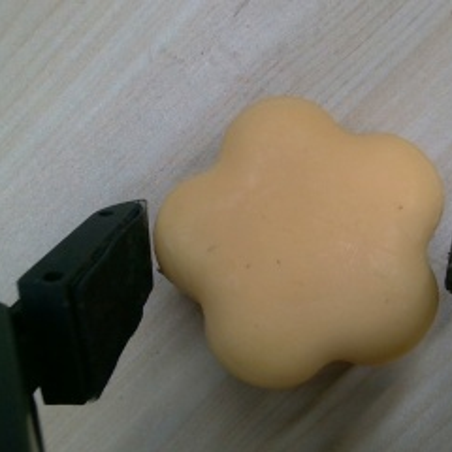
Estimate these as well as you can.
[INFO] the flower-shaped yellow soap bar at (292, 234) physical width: 5.6 centimetres.
